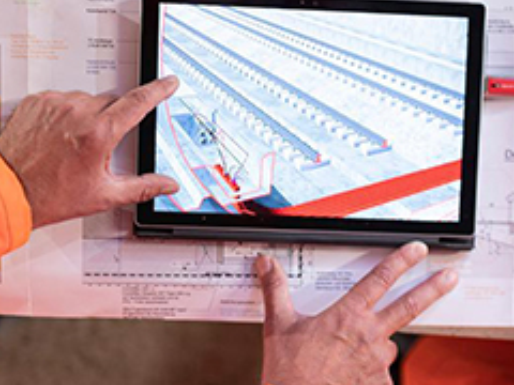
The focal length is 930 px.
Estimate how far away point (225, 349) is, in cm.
103.9
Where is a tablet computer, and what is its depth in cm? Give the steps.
Location: (311, 116)
Edges: (148, 116), (478, 129)
Size in pixels = √((478 - 148)² + (129 - 116)²) = 330 px
Physical size ≈ 28.8 cm
Distance = focal length · physical size / size in pixels = 930 · 28.8 / 330 = 81.2 cm
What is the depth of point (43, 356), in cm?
103.3
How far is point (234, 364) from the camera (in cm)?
103.9
